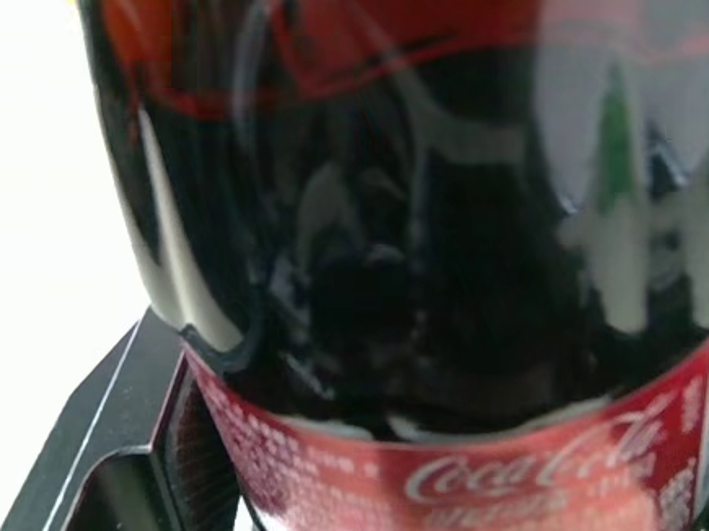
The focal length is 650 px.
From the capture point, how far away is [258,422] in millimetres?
58

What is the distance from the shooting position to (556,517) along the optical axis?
0.187 ft

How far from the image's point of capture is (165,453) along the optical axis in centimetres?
6.2

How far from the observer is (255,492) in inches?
2.55

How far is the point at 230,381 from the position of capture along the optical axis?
0.189 feet

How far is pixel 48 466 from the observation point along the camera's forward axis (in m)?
0.06

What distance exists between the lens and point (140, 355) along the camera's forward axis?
69 mm

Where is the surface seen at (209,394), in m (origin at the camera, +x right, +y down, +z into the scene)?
(-0.013, 0.012, 0.061)

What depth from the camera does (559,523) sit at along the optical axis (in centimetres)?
5.7

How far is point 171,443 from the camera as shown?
0.06 meters
